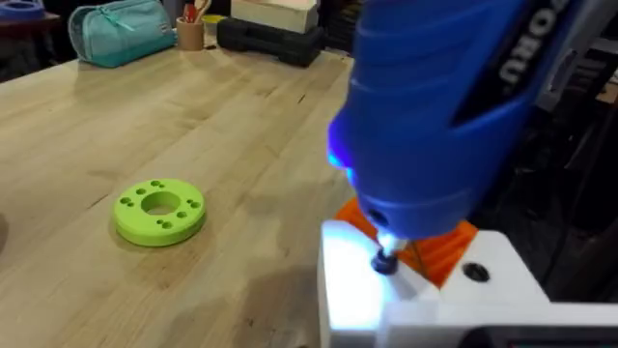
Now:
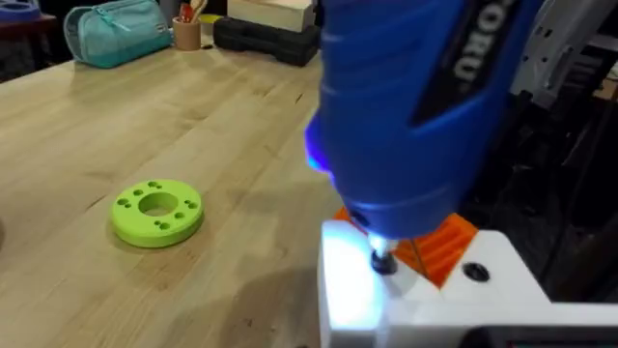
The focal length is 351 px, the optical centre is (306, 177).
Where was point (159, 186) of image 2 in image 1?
[162, 185]
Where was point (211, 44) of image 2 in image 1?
[215, 45]
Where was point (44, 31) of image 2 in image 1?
[48, 30]
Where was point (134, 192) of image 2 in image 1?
[137, 191]
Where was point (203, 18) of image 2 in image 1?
[206, 19]
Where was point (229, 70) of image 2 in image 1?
[232, 70]
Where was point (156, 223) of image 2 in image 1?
[159, 222]
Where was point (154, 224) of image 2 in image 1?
[157, 223]
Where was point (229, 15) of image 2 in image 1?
[232, 16]
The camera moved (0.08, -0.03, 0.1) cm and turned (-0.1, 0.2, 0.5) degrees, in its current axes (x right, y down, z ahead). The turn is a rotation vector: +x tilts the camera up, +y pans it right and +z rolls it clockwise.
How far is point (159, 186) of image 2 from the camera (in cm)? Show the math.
In image 1: (162, 185)
Lens distortion: small
Corrected for the turn = (162, 185) rotated by (0.1, -0.2, -0.5) degrees = (161, 186)
Shift in x = 161 − 159 = 2 px, too small to triangulate
Estimated depth ≈ 38.1 cm
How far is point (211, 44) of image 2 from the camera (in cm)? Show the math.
In image 1: (215, 45)
Lens distortion: small
Corrected for the turn = (215, 45) rotated by (0.1, -0.2, -0.5) degrees = (212, 45)
Shift in x = 212 − 211 = 1 px, too small to triangulate
Estimated depth ≈ 82.8 cm
